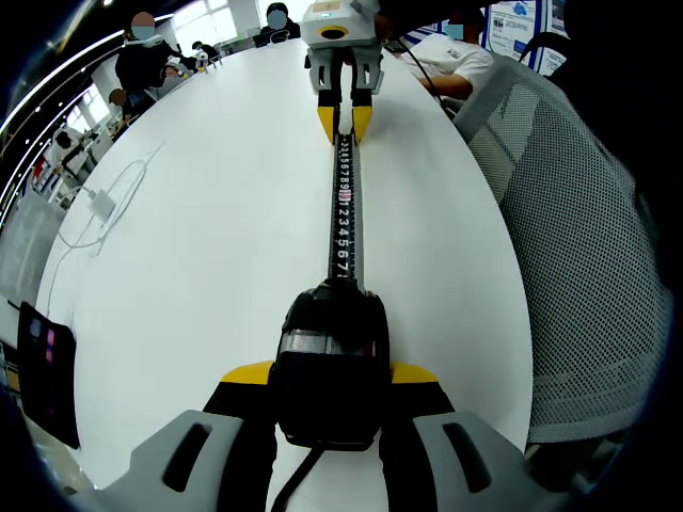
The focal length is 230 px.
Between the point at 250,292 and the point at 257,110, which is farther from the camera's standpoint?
the point at 257,110

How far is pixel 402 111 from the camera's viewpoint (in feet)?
0.960

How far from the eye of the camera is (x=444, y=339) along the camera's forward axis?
14.6cm

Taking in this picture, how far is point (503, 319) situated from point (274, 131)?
0.360 m

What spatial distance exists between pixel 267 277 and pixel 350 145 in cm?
17.8

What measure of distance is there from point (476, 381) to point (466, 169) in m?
0.230

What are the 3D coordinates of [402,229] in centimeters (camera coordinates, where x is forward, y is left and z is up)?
(19.2, -5.8, 2.6)

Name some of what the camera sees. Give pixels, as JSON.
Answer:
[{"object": "case", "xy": [331, 363]}, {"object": "grey mesh chair", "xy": [582, 235]}]

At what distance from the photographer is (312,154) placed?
25.0 cm

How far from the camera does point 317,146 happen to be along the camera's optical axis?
257 mm

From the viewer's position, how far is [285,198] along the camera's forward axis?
219 mm

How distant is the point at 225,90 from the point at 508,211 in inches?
28.38

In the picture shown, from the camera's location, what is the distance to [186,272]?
18.8cm

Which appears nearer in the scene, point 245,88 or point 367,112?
point 367,112

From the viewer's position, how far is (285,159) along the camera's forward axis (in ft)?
0.820

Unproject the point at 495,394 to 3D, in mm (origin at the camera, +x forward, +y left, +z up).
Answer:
(122, -127, -107)

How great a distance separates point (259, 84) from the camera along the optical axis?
1.384 ft

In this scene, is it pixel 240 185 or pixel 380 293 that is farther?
pixel 240 185
